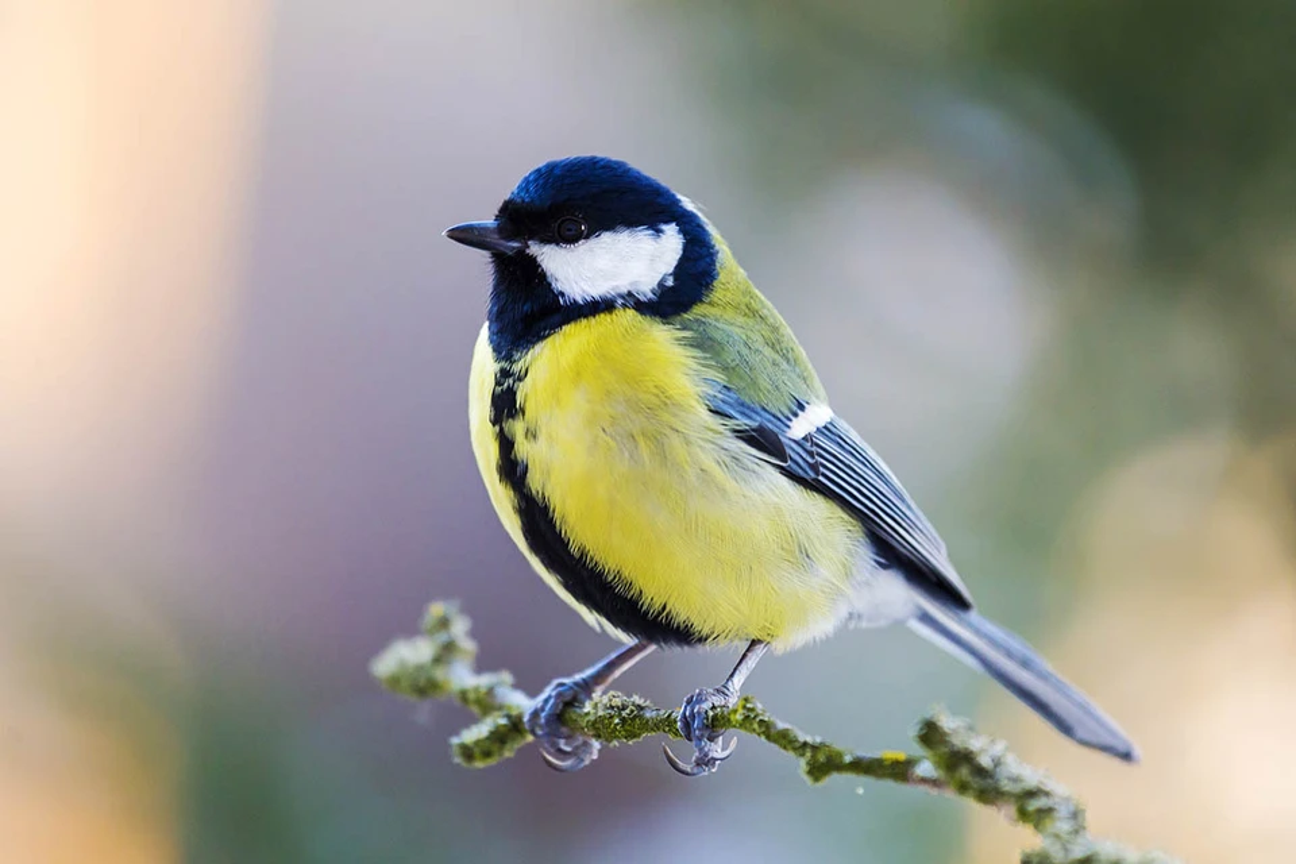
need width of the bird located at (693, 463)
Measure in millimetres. Probably around 66 millimetres.
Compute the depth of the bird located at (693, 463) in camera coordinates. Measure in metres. Looks like 0.250 metres.
